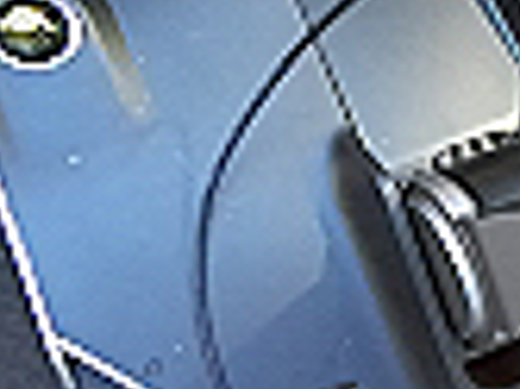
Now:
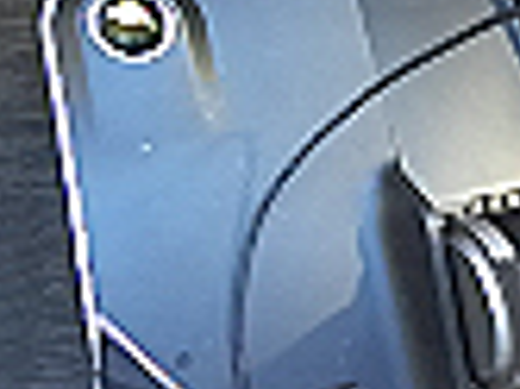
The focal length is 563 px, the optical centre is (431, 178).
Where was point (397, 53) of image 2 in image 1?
[336, 9]
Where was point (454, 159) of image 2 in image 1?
[412, 114]
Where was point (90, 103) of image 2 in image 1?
[3, 118]
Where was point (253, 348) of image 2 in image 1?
[224, 341]
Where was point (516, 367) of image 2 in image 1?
[494, 323]
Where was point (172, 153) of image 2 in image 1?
[104, 158]
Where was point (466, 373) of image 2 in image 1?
[448, 332]
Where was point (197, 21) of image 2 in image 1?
[103, 14]
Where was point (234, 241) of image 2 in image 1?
[185, 239]
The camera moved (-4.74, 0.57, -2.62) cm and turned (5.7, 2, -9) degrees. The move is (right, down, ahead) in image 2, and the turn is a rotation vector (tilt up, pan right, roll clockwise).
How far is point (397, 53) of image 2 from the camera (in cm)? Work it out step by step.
In image 1: (336, 9)
Lens distortion: small
Without the rotation = (336, 9) rotated by (-5.7, -2, 9) degrees = (341, 54)
Parallax in x = 341 - 397 = -56 px
Pixels from centre = 341 - 431 = -90 px
Depth = (focal length * move right - pixels from centre * move ahead) / parallax = (563 * (-4.74) - (-90) * (-2.62)) / (-56) = (-2668.62 - 235.8) / (-56) = -2904.42 / (-56) = 51.9 cm
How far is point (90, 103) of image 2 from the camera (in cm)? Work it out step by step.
In image 1: (3, 118)
Lens distortion: small
Without the rotation = (3, 118) rotated by (-5.7, -2, 9) degrees = (-13, 104)
Parallax in x = -13 - 90 = -103 px
Pixels from centre = -13 - 431 = -444 px
Depth = (focal length * move right - pixels from centre * move ahead) / parallax = (563 * (-4.74) - (-444) * (-2.62)) / (-103) = (-2668.62 - 1163.28) / (-103) = -3831.9 / (-103) = 37.2 cm
